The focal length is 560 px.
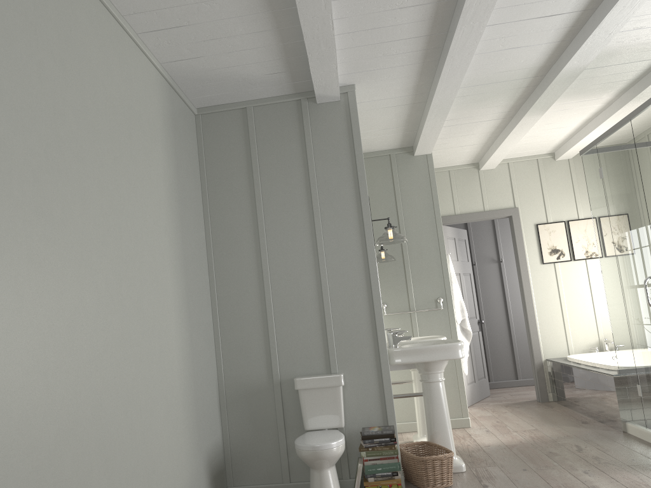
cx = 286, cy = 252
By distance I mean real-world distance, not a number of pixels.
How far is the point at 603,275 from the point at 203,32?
3.75m

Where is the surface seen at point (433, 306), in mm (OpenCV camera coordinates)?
(1441, 525, 5484)

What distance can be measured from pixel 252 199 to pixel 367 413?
168cm

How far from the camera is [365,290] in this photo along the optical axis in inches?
151

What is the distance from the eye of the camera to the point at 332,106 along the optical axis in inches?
158

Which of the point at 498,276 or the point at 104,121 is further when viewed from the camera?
the point at 498,276

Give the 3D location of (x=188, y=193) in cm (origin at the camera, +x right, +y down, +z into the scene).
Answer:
(-65, -39, 373)

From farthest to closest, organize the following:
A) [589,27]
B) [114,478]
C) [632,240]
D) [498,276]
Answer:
[498,276], [632,240], [589,27], [114,478]

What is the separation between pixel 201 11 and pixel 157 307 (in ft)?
5.07

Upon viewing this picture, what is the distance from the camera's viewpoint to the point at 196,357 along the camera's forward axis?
137 inches

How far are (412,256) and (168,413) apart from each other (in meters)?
3.35

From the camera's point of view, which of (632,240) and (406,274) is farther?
(406,274)

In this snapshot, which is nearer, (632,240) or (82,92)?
(82,92)

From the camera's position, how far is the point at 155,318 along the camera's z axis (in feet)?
9.39

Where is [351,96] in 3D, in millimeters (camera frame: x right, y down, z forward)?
(464, -1109, 3995)

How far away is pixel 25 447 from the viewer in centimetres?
168

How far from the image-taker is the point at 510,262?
7.68 meters

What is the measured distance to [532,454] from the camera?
4177 millimetres

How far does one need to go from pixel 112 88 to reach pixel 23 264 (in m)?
1.20

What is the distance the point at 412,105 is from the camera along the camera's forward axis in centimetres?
452

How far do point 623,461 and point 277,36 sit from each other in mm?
3562

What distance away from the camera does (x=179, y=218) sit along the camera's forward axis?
3.47 metres

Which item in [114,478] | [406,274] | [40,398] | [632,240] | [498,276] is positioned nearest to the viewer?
[40,398]
